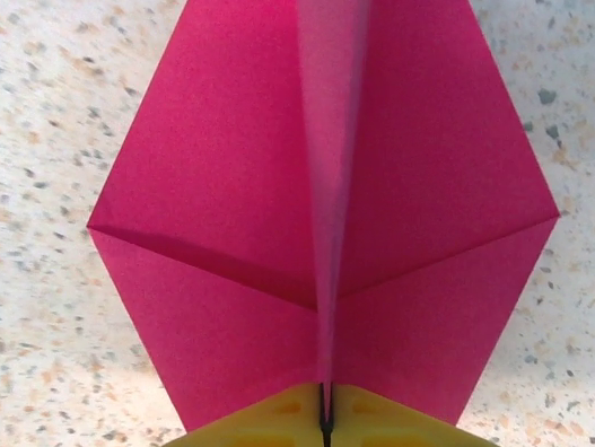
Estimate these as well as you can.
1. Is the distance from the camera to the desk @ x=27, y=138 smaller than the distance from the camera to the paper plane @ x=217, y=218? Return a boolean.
False
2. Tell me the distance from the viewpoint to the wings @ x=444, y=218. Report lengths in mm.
Roughly 85mm
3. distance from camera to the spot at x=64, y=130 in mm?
Roughly 121mm
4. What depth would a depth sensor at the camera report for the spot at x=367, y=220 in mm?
Roughly 89mm
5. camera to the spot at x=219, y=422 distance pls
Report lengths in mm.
Roughly 71mm
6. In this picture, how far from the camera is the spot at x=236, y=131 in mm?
Roughly 90mm
